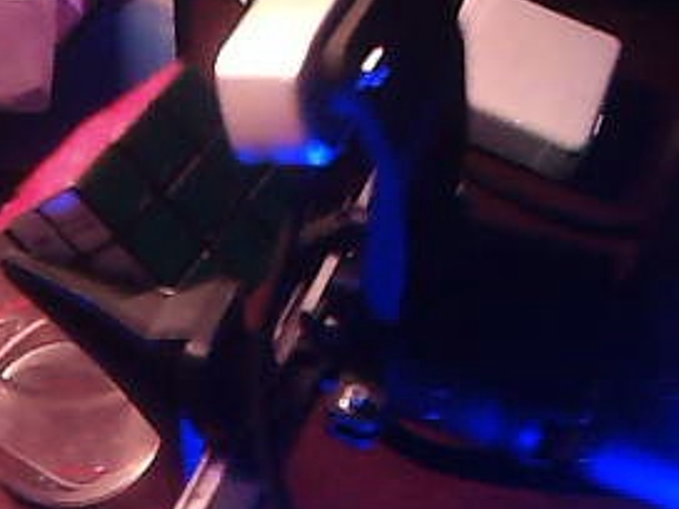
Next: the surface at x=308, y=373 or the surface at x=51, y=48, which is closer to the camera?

The surface at x=308, y=373.

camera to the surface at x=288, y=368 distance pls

Around 11.1 in.

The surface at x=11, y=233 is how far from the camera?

Around 11.5 in.

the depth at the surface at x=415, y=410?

Around 11.3 in.

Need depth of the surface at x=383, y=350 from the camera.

Around 11.0 in.

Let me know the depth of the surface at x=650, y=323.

Around 10.1 in.

